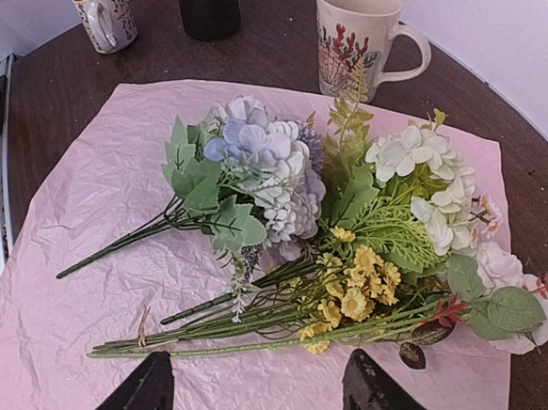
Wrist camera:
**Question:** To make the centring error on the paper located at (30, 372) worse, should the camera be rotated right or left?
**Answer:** right

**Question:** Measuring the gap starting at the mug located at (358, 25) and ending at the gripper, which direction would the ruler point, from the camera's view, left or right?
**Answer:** left

